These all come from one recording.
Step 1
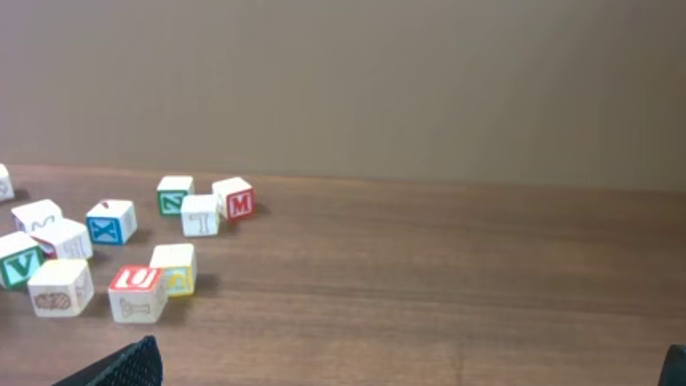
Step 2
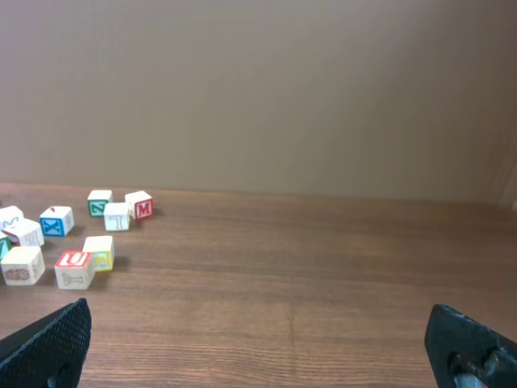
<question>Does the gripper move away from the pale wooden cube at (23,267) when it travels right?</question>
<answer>yes</answer>
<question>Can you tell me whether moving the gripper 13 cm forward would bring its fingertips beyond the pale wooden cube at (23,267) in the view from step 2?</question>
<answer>no</answer>
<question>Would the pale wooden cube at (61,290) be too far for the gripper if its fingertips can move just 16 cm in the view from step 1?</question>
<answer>yes</answer>
